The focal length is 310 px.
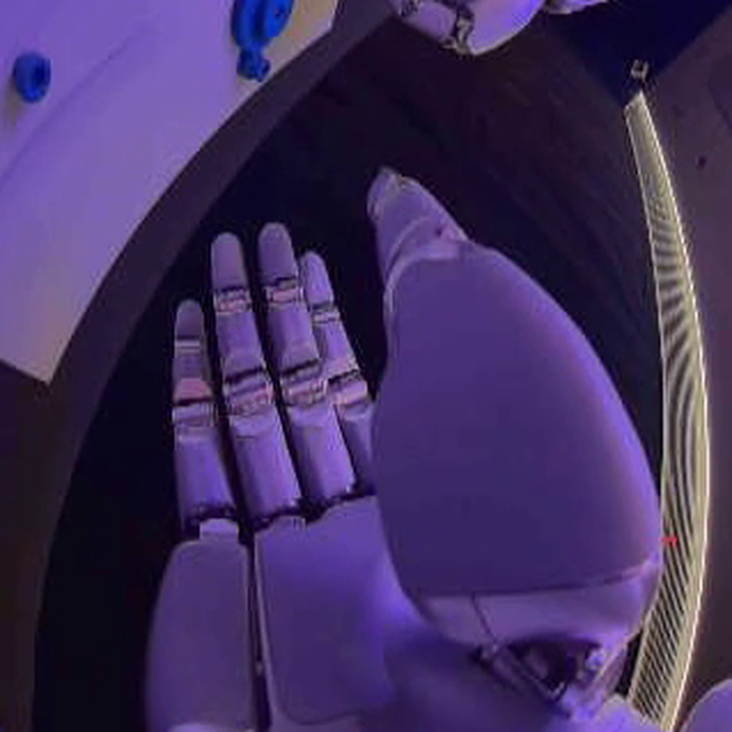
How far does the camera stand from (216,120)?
0.20 meters

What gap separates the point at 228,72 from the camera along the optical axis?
18.1cm

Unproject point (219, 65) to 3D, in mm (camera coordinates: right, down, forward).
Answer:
(-113, -164, 167)

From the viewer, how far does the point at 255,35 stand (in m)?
0.17

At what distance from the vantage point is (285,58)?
0.24 metres

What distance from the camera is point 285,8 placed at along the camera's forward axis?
0.16m

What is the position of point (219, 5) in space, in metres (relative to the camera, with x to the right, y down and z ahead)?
(-0.101, -0.172, 0.129)

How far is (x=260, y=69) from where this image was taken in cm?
18.9

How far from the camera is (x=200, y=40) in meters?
0.14

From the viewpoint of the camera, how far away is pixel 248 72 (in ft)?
0.62

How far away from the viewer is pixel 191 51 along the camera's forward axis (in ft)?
0.45
